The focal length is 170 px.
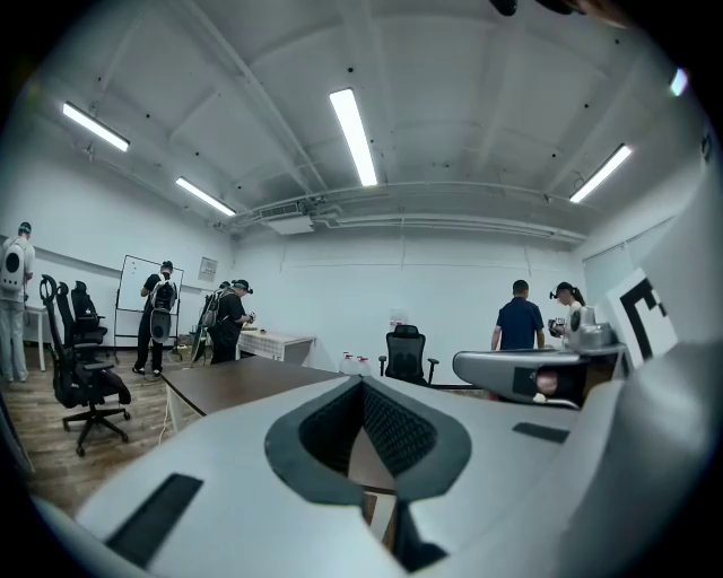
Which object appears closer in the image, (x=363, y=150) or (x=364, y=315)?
(x=363, y=150)

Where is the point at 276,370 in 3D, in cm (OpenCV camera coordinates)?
(-63.4, 60.8, 114.8)

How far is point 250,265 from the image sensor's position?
423.1cm

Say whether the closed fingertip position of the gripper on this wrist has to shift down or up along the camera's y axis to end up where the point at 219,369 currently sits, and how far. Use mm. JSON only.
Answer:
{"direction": "down", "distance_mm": 504}

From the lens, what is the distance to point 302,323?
139.26 inches

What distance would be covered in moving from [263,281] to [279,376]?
3.60 meters

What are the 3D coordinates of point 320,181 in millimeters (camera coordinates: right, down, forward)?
(-735, -2022, 2794)

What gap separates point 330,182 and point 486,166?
3046 mm

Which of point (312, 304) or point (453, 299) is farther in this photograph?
point (312, 304)

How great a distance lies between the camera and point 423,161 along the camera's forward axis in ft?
8.48

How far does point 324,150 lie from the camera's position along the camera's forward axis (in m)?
2.36

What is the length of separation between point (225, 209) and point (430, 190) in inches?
153.90

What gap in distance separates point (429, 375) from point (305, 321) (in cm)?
262.8

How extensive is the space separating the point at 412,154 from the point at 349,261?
236.1 cm

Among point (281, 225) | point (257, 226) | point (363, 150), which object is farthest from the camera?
point (257, 226)

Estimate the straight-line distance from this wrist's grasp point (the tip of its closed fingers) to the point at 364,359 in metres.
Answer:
2.85

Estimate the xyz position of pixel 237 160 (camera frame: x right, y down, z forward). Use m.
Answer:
(-2.208, -2.350, 2.243)

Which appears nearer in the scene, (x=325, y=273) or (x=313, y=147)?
(x=313, y=147)

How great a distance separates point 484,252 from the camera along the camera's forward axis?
2829mm

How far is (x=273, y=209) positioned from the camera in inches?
118.66

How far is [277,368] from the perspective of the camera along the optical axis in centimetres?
120.1

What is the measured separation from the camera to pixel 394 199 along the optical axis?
124.54 inches

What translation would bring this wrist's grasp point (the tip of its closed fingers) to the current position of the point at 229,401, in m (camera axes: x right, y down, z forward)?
(-0.622, 0.470, 0.495)

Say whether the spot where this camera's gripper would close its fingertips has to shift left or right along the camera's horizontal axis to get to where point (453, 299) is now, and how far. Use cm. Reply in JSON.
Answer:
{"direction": "right", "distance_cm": 167.8}

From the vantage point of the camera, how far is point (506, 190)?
7.544ft

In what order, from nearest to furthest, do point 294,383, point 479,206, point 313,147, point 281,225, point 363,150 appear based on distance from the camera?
1. point 294,383
2. point 363,150
3. point 313,147
4. point 479,206
5. point 281,225

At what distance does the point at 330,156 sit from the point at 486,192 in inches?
111.57
